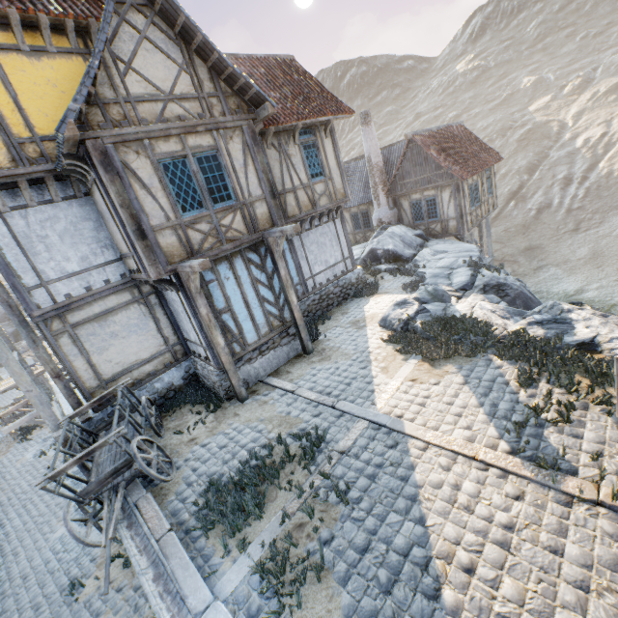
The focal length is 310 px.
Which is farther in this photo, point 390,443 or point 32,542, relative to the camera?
point 32,542

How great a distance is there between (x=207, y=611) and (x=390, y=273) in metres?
13.4

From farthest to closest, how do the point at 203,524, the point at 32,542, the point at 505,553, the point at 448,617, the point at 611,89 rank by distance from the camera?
the point at 611,89 → the point at 32,542 → the point at 203,524 → the point at 505,553 → the point at 448,617

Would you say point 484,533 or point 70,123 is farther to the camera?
point 70,123

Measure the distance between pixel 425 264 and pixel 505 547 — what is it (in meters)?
11.5

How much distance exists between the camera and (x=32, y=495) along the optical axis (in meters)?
13.0

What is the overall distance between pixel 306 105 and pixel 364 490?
39.1 feet

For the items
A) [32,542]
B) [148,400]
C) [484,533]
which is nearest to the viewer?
[484,533]

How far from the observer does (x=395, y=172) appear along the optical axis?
722 inches

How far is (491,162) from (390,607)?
2245cm

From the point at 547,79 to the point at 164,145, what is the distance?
77.9m

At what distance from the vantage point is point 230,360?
8.30 meters

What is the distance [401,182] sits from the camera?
61.2 feet

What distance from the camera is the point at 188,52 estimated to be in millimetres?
7332

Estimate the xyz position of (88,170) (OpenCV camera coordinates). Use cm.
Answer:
(-496, -311, 695)

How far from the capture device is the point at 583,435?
195 inches

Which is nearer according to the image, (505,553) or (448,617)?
(448,617)

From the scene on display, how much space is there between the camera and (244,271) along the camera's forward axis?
8953mm

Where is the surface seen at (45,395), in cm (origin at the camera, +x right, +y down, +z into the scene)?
(-837, 275, 983)

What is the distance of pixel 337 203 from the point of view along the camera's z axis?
1230cm

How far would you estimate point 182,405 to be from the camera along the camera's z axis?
9555 mm

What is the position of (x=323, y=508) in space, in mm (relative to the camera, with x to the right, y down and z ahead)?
(232, 3297, 5109)

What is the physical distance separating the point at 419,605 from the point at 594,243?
3772 centimetres
